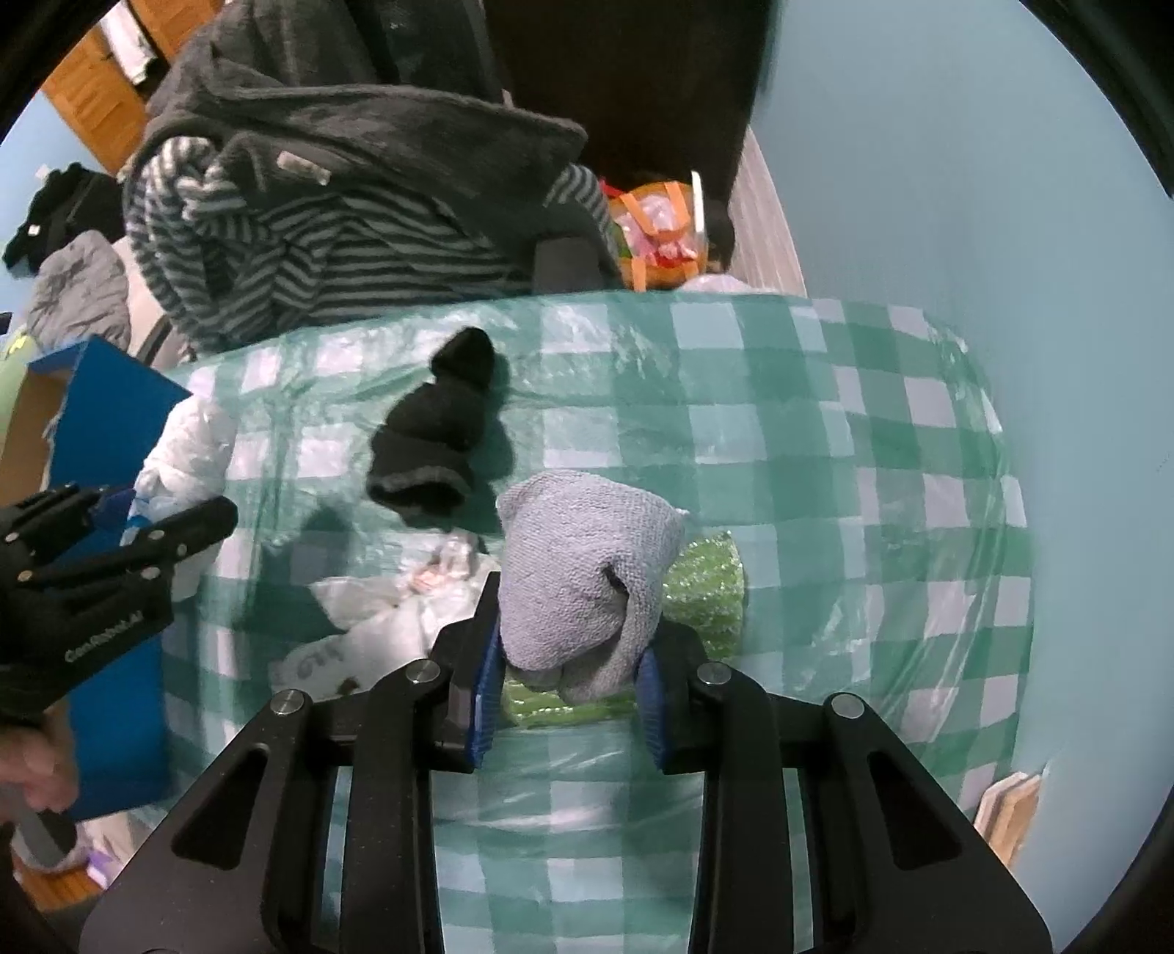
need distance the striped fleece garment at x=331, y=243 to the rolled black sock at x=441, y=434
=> 0.352 m
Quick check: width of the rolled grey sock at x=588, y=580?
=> 0.036 m
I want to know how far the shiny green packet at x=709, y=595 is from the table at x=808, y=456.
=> 0.087 m
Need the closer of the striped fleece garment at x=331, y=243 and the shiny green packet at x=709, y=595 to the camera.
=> the shiny green packet
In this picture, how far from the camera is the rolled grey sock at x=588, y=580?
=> 0.086 m
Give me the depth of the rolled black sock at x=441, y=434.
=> 0.183 m
